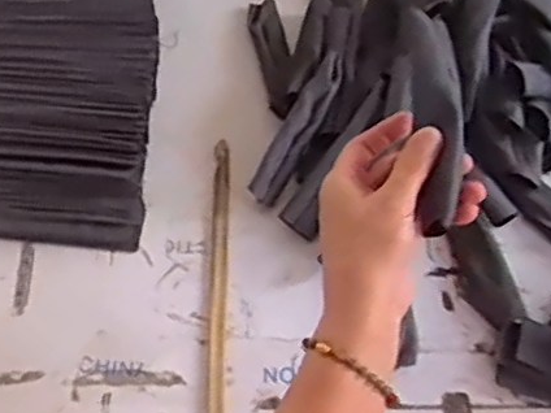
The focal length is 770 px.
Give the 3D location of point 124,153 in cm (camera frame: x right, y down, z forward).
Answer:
(-13.0, -4.5, 65.9)

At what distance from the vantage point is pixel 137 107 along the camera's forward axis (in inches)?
26.57

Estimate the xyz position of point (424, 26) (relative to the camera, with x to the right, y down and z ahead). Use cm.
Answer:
(9.9, -12.0, 52.0)

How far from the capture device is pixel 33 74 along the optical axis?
0.68 metres

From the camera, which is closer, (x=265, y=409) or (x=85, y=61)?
(x=265, y=409)

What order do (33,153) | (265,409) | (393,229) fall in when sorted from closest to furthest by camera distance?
(393,229) → (265,409) → (33,153)

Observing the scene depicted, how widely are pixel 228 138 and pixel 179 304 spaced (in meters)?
0.17

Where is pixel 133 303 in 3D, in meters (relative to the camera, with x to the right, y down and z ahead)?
(-0.116, 0.079, 0.630)

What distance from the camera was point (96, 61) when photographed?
0.69m

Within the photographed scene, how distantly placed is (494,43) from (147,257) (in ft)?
1.27

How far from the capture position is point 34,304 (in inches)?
24.49

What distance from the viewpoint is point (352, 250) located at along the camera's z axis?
1.512ft

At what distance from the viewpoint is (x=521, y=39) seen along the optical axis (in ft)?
2.40

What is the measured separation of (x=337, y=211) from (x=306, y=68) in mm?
276

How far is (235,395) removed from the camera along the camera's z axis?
599mm

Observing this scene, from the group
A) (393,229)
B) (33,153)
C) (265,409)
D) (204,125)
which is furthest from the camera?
(204,125)

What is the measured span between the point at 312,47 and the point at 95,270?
0.960ft

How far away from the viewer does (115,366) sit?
0.60 m

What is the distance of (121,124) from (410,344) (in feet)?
1.00

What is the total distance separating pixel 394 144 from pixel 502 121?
0.20 meters

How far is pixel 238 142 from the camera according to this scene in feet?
2.35

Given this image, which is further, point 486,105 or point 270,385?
point 486,105

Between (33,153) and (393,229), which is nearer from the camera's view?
(393,229)
